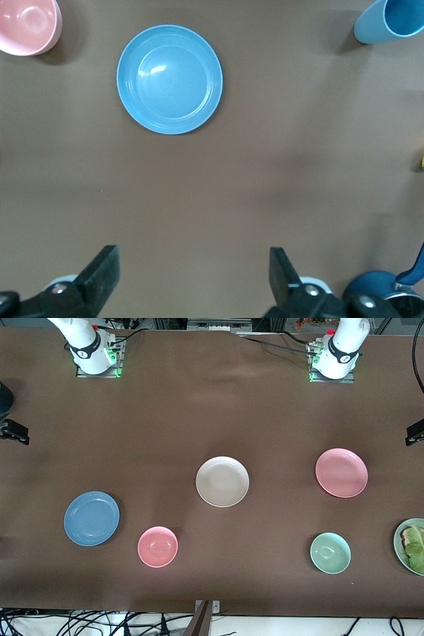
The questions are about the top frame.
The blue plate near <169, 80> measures 20.1 centimeters across.
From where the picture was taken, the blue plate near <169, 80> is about 49.9 centimeters away.
